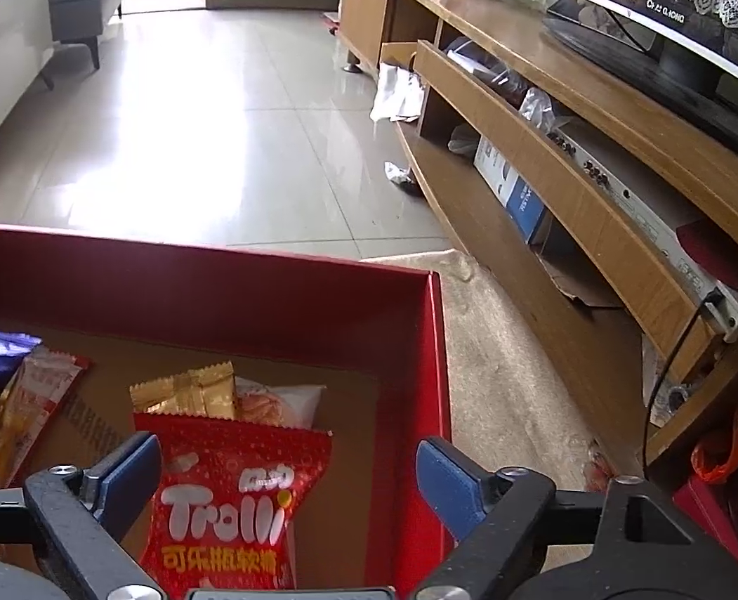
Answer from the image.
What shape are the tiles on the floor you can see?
Flat and four-sided
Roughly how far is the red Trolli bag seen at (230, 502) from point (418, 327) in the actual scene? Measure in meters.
0.124 m.
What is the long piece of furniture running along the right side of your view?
A wooden TV stand
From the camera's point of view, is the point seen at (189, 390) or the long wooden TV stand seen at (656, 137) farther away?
The long wooden TV stand.
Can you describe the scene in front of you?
I'm looking down into a red-sided box holding several packaged snacks, with my gripper's two blue-padded fingers in the foreground. Beyond the box is a shiny tiled floor with bright light reflecting off it. Along the right side is a long wooden unit with a screen on top and various items on its shelves.
